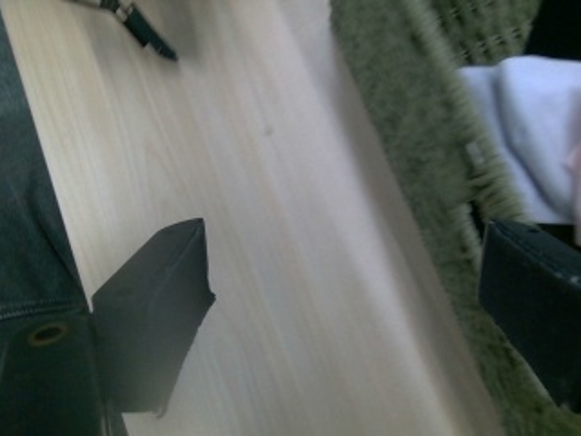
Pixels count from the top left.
The distance between the camera and point (x=189, y=46) comes out to 274 mm.
The camera sees point (x=324, y=198) at a depth of 246 mm.
The camera is separated from the table at (x=269, y=226) by 249 mm.
Point (x=113, y=100) is at a depth of 277 mm.
Between point (x=31, y=149) and point (x=167, y=120), the one lying at greater depth is point (x=31, y=149).
The camera is separated from point (x=302, y=391) by 234 mm.
